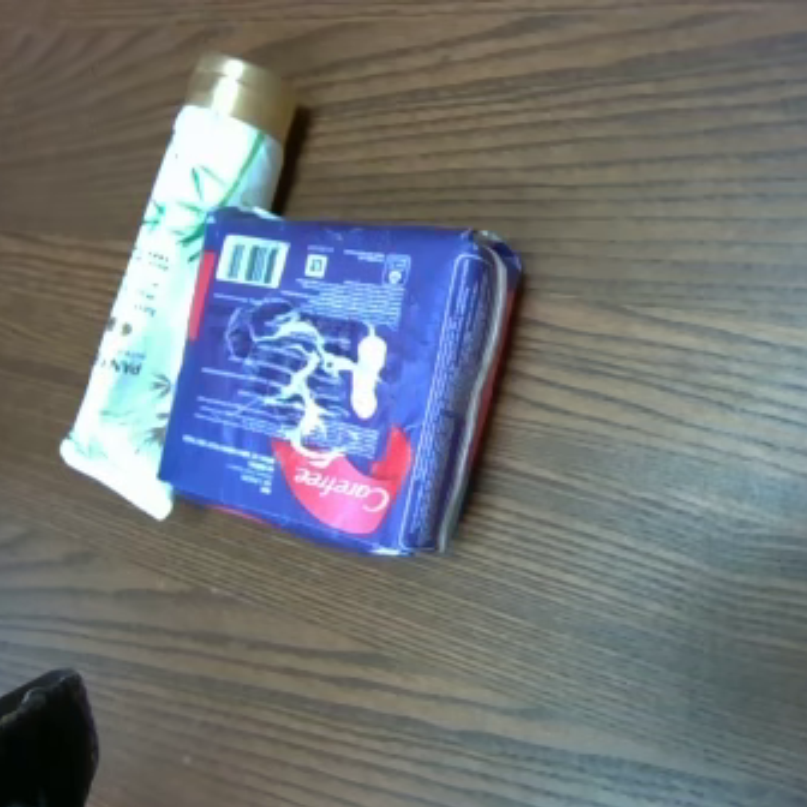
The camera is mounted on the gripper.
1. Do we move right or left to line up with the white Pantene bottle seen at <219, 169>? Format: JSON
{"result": "left"}
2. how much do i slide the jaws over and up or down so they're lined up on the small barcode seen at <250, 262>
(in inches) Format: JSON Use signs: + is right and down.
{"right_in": -3.4, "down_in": -0.1}
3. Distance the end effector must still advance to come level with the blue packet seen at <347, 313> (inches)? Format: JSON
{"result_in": 8.2}
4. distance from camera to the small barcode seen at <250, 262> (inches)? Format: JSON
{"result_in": 12.1}
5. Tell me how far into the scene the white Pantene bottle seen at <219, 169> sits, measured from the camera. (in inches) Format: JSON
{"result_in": 13.4}
